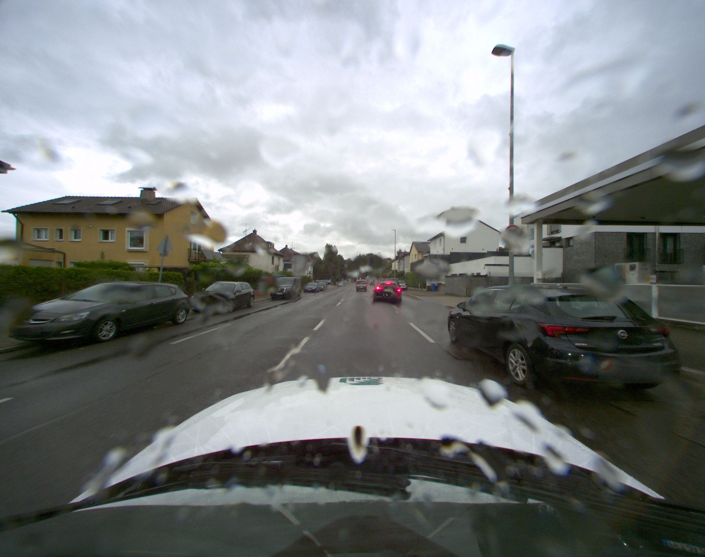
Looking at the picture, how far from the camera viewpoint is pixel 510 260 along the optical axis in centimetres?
2338

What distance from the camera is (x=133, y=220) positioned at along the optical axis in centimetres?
2233

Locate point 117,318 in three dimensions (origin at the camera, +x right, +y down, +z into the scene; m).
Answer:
(-6.39, 1.10, 7.03)

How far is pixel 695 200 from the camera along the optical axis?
414 inches

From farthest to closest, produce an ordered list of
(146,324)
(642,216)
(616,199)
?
1. (642,216)
2. (616,199)
3. (146,324)

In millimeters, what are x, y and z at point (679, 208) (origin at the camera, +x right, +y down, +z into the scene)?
(14124, -2980, 11579)

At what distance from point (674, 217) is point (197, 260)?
3372 cm

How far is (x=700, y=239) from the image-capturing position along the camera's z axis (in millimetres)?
18834

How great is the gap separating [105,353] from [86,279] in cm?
695

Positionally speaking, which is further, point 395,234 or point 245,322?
point 395,234

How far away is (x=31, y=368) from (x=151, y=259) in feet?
69.5

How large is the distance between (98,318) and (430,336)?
27.7ft

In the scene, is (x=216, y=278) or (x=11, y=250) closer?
(x=216, y=278)

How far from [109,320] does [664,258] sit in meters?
31.2

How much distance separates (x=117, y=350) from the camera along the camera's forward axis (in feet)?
19.7

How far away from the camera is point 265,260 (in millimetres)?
45413

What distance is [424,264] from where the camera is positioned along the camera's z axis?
35413 millimetres

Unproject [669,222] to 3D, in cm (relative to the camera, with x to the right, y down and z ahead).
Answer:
(1645, -285, 1392)

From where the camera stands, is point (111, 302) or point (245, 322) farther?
point (245, 322)

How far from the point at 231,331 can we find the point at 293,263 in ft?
199

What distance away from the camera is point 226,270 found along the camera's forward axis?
1912 cm

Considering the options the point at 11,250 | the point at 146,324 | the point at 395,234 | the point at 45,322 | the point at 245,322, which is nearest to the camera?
the point at 45,322

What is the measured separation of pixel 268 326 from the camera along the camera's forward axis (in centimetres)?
915
